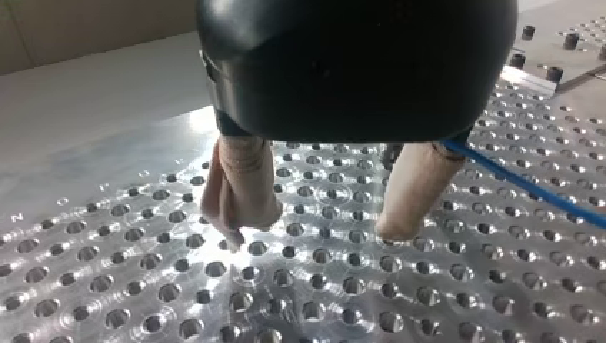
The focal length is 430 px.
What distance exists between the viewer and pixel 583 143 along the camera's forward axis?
0.257 m

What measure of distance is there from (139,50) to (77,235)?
7.624 ft

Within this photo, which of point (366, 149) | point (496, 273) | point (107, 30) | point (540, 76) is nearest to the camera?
point (496, 273)

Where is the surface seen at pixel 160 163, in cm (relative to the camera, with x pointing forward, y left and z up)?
(23.9, 8.1, 1.2)

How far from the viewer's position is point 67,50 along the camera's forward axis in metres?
2.177

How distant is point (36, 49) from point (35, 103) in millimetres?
469

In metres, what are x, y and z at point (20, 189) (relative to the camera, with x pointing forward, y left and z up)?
(0.221, 0.146, -0.002)

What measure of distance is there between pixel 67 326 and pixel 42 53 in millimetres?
2405

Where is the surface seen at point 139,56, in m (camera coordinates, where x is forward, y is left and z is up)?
(2.192, 0.848, 0.647)

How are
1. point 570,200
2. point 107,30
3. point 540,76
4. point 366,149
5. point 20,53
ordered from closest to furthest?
point 570,200, point 366,149, point 540,76, point 20,53, point 107,30

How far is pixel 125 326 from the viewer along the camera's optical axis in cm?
15.8

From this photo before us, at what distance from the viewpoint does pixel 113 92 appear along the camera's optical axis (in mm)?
1881

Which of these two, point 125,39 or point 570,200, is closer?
point 570,200

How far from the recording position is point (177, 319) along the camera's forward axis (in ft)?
0.525

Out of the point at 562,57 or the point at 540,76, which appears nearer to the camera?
the point at 540,76

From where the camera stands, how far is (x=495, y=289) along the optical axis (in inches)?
6.73

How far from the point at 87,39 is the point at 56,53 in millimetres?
165

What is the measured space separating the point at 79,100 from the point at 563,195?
77.25 inches

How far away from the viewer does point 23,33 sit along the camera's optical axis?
2.038 metres

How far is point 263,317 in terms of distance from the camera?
160mm

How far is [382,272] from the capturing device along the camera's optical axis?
17.8 cm

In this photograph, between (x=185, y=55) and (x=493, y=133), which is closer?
(x=493, y=133)

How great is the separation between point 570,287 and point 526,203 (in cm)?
5.1
